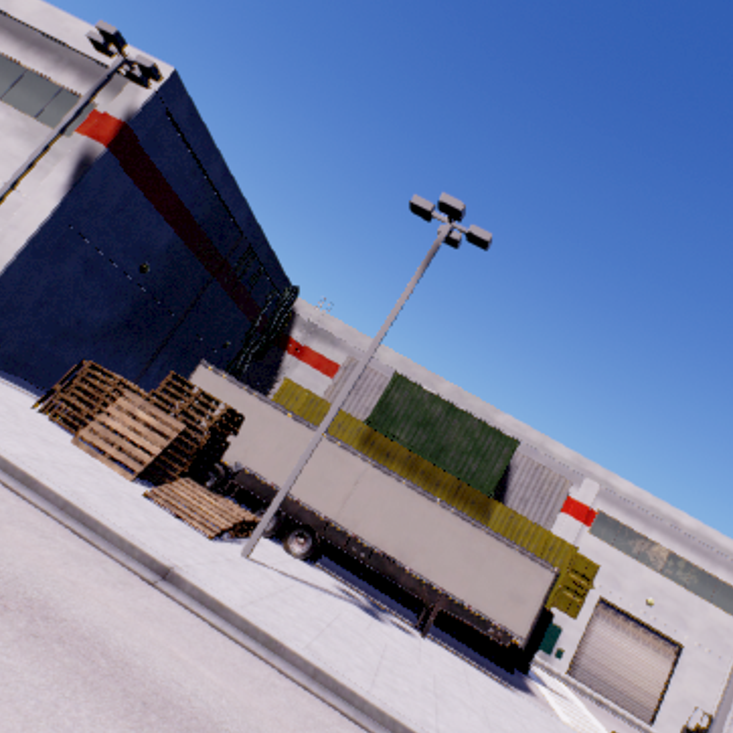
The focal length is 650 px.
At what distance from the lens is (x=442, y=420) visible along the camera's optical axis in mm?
28902

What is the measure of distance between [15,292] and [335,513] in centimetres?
1271

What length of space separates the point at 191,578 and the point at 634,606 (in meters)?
32.4

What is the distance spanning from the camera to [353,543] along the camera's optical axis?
20856 mm

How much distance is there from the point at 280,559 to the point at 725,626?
29727 mm

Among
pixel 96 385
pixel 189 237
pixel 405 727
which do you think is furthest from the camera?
pixel 189 237

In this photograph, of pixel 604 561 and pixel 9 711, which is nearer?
pixel 9 711

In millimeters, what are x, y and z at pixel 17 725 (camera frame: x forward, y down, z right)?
(5620, 2749, -2663)

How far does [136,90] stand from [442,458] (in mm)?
18465

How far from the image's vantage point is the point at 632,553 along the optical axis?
37.2m

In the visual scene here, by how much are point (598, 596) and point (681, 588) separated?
15.5ft

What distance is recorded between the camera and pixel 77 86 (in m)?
21.5

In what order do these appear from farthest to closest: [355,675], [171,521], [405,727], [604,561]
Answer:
[604,561] > [171,521] > [355,675] > [405,727]

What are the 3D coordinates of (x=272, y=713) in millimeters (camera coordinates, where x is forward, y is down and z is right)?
(8717, 4284, -1107)

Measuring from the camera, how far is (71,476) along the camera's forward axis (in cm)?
1350

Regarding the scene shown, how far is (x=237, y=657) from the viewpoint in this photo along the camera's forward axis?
393 inches

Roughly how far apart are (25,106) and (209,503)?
581 inches

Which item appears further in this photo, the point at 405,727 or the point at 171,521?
the point at 171,521

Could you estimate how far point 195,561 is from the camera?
12.6 metres

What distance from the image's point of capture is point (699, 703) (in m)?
35.1

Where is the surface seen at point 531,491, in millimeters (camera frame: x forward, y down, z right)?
(30298, 5696, 7846)

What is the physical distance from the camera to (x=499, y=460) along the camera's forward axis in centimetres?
2825

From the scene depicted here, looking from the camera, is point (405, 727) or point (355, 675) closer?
point (405, 727)
